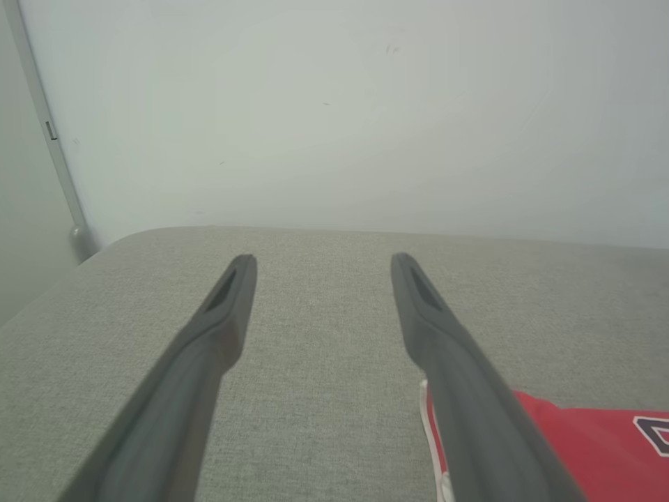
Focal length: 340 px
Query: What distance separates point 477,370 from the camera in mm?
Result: roughly 66 mm
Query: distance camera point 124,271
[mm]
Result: roughly 400 mm
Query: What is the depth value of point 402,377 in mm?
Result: roughly 265 mm
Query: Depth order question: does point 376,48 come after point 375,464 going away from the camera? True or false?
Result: true
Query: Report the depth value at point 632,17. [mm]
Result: roughly 502 mm
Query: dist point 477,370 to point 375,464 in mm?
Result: roughly 182 mm
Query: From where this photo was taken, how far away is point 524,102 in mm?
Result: roughly 576 mm
